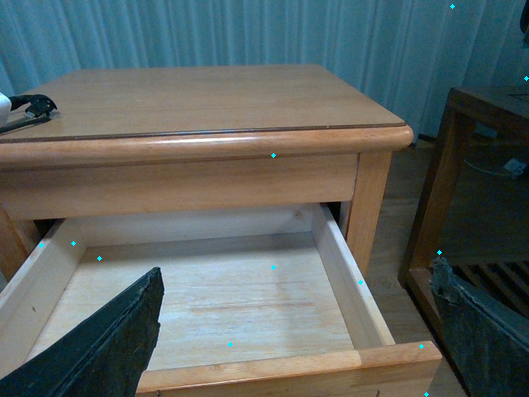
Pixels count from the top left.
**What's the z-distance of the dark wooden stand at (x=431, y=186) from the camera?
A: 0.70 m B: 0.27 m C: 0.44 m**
A

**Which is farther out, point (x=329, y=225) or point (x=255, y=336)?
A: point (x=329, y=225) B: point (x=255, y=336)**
A

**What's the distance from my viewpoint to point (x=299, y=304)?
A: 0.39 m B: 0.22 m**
A

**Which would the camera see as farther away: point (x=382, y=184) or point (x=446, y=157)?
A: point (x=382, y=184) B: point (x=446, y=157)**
B

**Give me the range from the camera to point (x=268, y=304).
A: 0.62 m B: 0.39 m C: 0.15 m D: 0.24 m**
B

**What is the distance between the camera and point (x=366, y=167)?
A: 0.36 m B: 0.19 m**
A

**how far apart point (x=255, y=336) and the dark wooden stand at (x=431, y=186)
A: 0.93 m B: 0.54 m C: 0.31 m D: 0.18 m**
B

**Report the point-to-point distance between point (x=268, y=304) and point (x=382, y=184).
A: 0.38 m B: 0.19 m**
B

